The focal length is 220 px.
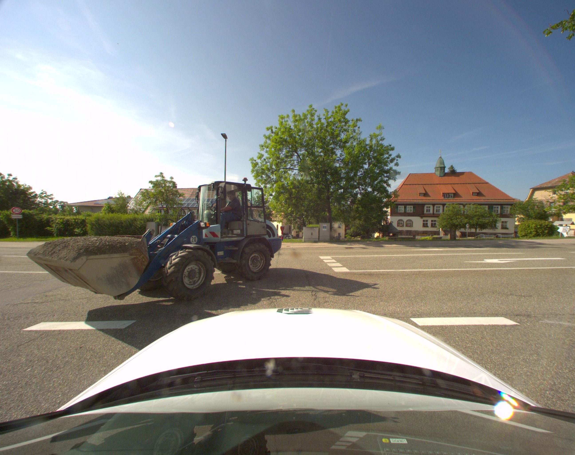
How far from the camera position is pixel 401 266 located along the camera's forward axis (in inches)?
305

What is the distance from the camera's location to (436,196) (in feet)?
181

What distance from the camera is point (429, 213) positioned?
54950mm

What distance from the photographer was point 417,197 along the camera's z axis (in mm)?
55934

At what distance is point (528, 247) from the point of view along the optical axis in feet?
43.0

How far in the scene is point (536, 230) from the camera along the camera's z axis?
22951 mm

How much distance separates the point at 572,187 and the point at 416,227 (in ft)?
121

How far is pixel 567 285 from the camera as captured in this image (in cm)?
543

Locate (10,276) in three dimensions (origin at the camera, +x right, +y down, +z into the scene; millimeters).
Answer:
(-8625, 1531, 6603)

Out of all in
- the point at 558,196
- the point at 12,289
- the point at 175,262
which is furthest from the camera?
the point at 558,196

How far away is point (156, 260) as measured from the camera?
383 centimetres

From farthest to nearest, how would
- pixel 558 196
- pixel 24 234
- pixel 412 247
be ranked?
pixel 24 234 > pixel 558 196 > pixel 412 247

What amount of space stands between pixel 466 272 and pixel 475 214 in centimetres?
4992

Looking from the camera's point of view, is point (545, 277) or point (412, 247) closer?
point (545, 277)

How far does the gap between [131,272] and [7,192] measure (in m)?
41.9

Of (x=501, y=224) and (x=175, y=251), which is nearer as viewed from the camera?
(x=175, y=251)

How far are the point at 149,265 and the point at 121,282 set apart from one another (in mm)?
467

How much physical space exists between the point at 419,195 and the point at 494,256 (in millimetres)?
53653

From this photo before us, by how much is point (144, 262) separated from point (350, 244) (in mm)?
12876

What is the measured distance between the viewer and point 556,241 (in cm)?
1688

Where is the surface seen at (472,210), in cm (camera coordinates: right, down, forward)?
(3844, -325, 4561)

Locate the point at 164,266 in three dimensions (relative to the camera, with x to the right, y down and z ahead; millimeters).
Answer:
(-2629, 813, 4441)

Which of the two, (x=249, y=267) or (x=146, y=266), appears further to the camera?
(x=249, y=267)
